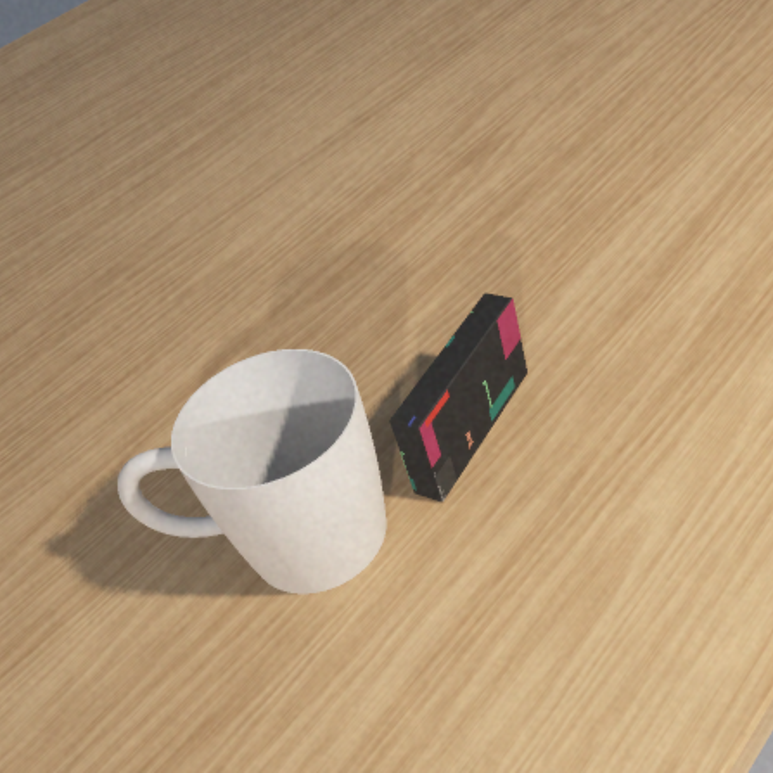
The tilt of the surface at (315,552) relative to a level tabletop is 83°.
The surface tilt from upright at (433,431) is 0°.
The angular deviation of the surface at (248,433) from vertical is 5°.
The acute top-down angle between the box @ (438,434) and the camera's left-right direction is 58°.
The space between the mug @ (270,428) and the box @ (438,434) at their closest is 1.0 cm.
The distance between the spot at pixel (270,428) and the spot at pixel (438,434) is 8.6 cm.
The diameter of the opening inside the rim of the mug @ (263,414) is 8.3 cm.
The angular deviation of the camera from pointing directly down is 49°.
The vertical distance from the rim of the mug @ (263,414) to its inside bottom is 8.3 cm.
